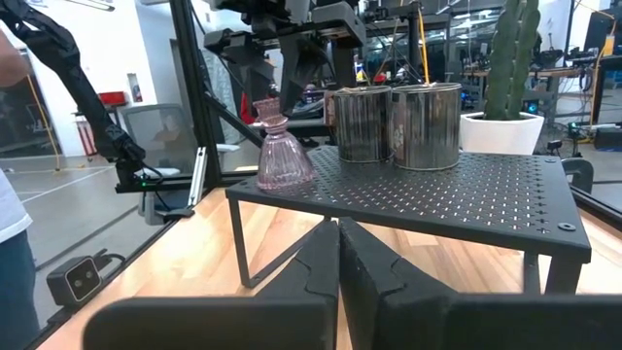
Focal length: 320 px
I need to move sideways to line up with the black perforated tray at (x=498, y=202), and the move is fifteen centimetres right.
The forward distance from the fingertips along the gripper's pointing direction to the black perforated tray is fourteen centimetres.
